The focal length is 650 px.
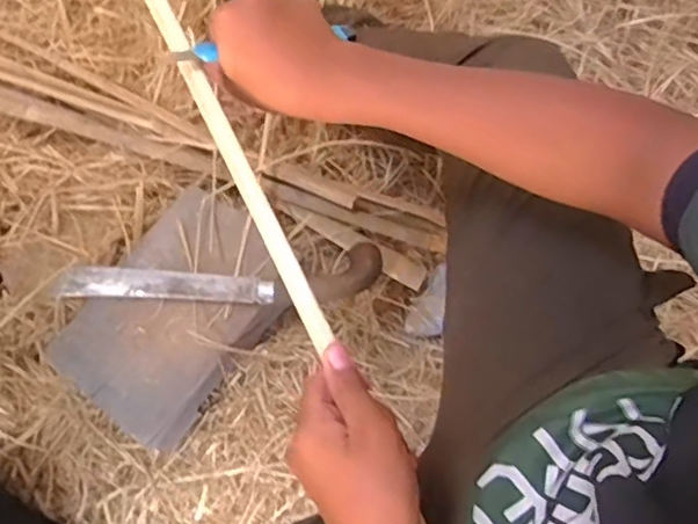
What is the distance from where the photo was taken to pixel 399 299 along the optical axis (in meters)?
0.870

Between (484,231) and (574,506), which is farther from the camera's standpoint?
(484,231)

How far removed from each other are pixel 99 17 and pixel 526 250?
72.8 centimetres

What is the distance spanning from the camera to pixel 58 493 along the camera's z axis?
0.793 metres

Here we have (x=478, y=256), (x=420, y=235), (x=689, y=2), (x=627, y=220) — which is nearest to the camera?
(x=627, y=220)

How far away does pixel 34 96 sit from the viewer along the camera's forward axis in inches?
35.17

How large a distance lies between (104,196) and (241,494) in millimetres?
421

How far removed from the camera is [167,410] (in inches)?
28.64

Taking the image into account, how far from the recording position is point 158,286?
2.519 ft

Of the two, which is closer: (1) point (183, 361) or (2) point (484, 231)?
(2) point (484, 231)

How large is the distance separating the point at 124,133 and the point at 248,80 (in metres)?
0.463

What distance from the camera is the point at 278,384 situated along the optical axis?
798 mm

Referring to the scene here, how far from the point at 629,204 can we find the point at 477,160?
0.344 feet

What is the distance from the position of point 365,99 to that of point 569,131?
0.140 meters

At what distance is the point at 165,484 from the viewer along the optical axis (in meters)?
0.774

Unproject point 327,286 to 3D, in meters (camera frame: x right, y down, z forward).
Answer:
(-0.025, 0.029, 0.752)

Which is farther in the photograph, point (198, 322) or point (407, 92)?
point (198, 322)

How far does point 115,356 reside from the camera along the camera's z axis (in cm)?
75.4

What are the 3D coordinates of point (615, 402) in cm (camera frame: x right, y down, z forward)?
(17.3, 9.2, 42.5)

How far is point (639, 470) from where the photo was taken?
1.193 feet

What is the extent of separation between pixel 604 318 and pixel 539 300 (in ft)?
0.175

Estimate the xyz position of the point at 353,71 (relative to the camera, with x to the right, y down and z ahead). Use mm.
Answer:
(3, -136, 465)

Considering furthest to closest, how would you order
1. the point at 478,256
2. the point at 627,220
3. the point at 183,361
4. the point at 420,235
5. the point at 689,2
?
the point at 689,2 → the point at 420,235 → the point at 183,361 → the point at 478,256 → the point at 627,220
